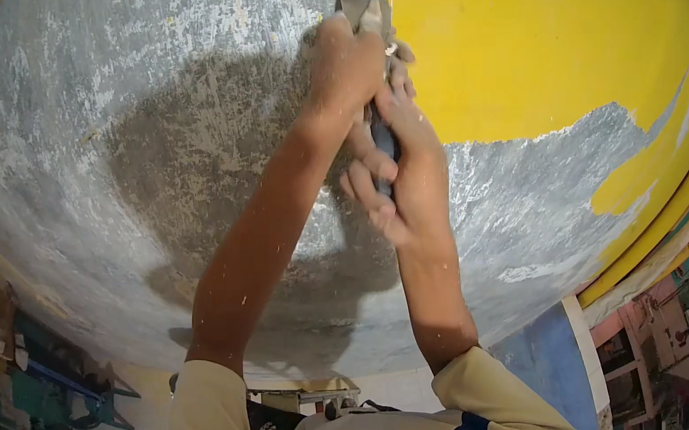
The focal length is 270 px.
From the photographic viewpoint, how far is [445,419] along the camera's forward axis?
22.8cm

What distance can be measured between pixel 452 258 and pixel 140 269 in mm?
691

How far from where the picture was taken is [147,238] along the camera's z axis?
45.2 cm

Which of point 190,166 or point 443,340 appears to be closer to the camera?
point 443,340

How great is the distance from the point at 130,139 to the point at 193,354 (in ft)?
0.974

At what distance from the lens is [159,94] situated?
25.3 cm

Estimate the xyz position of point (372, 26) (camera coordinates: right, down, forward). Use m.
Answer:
(0.022, -0.156, 0.186)

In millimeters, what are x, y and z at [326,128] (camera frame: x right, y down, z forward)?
(-13, -62, 188)

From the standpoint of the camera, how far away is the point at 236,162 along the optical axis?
13.86 inches

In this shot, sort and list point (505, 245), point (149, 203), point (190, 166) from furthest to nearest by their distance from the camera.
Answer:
point (505, 245)
point (149, 203)
point (190, 166)

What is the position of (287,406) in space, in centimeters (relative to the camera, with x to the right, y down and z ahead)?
(-15.5, 50.7, 58.3)

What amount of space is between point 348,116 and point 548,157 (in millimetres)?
431

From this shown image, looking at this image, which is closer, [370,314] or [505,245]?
[505,245]

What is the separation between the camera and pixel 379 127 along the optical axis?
206 millimetres

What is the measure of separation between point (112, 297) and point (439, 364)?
3.364 feet

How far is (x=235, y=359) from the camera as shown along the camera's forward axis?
241 mm

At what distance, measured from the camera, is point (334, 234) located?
0.501 m

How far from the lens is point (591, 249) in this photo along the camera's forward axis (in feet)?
2.670

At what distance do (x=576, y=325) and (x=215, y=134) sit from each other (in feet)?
7.055

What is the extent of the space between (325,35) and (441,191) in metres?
0.152

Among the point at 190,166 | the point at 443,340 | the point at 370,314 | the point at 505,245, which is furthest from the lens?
the point at 370,314

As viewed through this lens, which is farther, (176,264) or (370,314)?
(370,314)

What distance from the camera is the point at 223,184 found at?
37.9cm
